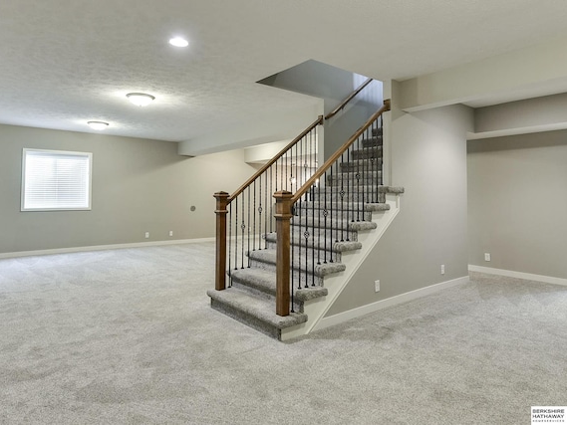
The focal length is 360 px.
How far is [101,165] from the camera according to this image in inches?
315

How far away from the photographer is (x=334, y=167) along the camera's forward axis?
5.21 meters

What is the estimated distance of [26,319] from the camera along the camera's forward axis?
346cm

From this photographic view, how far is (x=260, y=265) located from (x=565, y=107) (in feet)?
13.9

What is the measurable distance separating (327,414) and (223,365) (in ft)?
2.86

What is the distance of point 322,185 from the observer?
5.32m

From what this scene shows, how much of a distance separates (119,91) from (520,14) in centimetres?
444

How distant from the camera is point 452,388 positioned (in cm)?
222

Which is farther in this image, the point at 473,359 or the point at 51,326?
the point at 51,326

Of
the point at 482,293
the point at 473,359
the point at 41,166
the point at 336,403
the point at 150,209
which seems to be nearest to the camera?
the point at 336,403

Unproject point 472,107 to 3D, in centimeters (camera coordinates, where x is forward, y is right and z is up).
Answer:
(525, 279, 154)

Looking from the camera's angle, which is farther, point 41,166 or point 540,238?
point 41,166

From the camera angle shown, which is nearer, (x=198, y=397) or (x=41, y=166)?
(x=198, y=397)

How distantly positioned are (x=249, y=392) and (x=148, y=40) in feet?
9.79

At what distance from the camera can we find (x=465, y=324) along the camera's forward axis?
11.0 feet

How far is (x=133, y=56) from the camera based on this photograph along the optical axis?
3549mm

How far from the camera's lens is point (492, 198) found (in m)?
5.64

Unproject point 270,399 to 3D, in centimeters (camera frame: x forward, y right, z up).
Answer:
(211, -8, -111)

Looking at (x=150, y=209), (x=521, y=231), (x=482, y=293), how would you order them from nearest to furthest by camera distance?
1. (x=482, y=293)
2. (x=521, y=231)
3. (x=150, y=209)

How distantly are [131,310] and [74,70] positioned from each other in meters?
2.71

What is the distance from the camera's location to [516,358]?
103 inches

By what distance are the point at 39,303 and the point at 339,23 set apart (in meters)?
4.22

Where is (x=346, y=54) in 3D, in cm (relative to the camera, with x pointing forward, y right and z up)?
(338, 60, 150)
